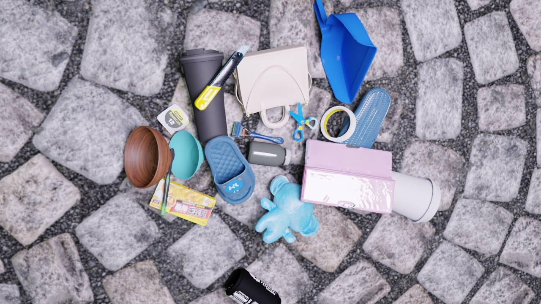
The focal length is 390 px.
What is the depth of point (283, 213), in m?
0.95
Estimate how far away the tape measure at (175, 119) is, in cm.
96.7
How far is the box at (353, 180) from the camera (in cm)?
98.1
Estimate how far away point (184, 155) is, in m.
0.94
